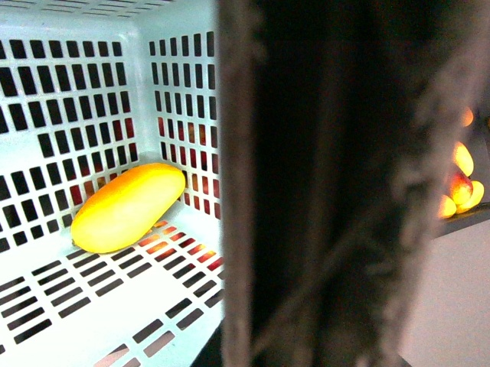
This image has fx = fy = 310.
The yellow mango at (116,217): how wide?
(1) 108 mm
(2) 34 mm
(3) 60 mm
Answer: 3
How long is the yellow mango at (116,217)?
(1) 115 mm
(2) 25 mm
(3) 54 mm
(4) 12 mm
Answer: 1
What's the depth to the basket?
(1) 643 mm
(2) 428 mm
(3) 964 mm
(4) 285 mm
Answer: 4
